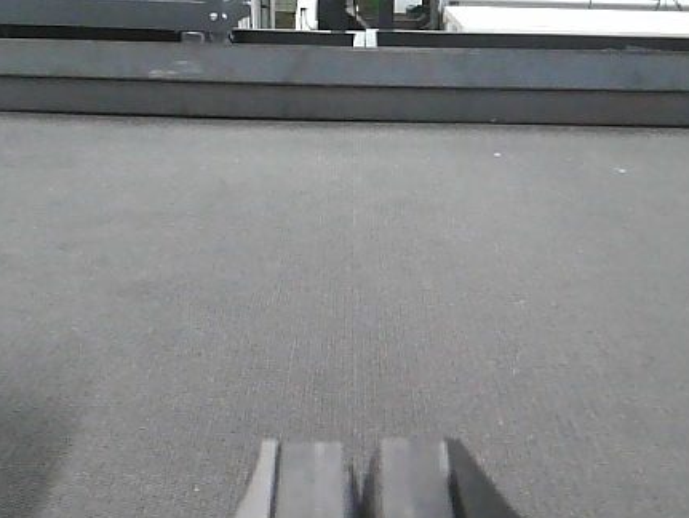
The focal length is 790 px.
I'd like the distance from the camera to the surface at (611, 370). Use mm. Roughly 422 mm.
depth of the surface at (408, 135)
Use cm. Roughly 90.0 cm.
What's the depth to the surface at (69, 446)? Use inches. Roughly 14.0 in.
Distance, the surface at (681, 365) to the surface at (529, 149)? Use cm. Roughly 45.1 cm.
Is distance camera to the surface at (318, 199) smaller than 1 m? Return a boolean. True
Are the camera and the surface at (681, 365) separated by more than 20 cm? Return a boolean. True
